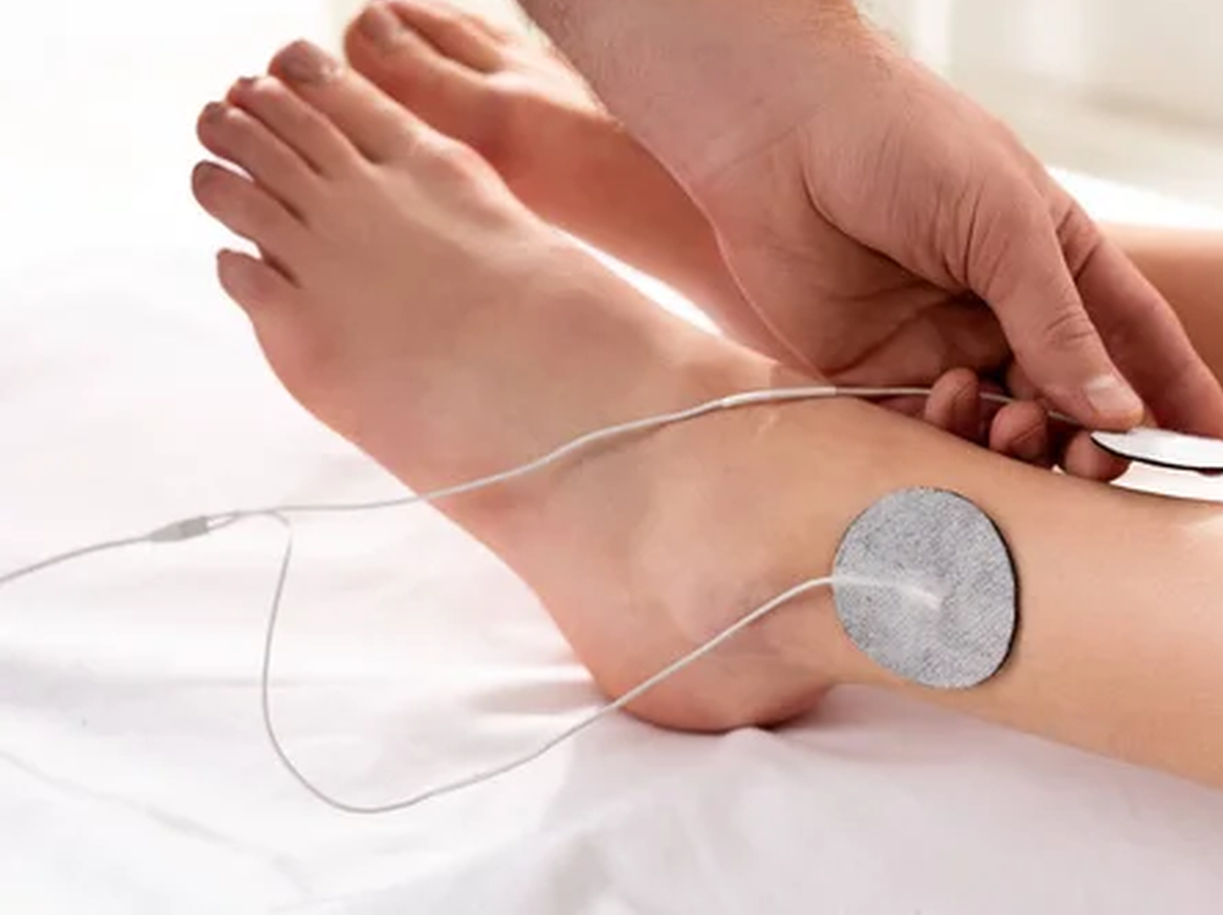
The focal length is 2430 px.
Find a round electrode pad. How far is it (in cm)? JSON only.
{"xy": [927, 589], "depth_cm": 58.5}
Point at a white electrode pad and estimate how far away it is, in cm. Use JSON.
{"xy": [1191, 452], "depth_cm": 59.6}
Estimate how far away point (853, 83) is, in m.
0.645
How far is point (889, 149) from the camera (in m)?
0.637
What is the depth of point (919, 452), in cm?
61.0
